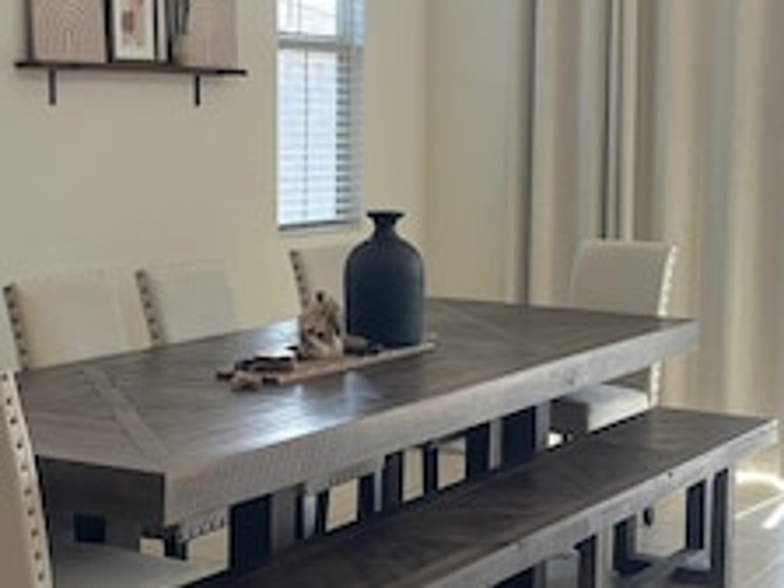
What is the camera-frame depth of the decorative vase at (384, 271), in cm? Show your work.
Edge pixels: (384, 210), (384, 350)
Real size across the view ~ 37.3 cm
Size in the image = 350 - 210 = 140 px
Focal length ~ 1620 px
Distance from the camera = focal length * real size / size in the image = 1620 * 37.3 / 140 = 431.6 cm
